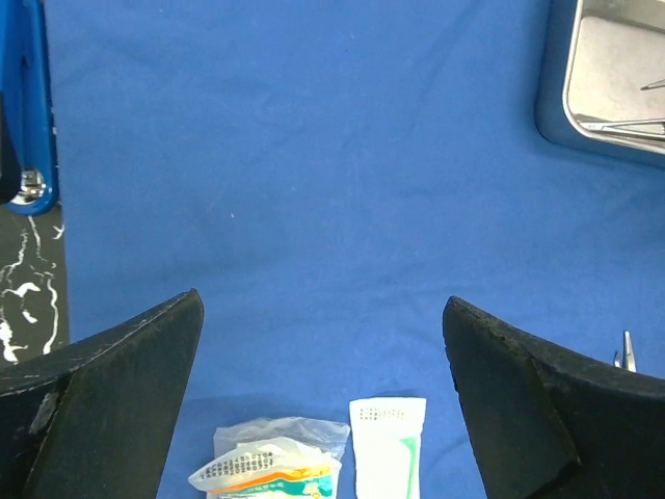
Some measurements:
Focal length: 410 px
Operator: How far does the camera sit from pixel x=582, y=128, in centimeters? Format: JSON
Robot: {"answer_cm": 30}
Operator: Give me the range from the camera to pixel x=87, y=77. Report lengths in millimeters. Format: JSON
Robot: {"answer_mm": 289}
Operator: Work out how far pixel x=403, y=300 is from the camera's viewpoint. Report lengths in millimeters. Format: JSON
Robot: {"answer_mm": 322}
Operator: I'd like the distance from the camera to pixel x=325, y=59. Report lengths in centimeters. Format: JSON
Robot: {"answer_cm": 31}
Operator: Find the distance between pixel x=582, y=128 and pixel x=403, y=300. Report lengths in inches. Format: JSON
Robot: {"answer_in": 7}
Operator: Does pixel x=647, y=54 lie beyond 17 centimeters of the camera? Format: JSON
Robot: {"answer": true}
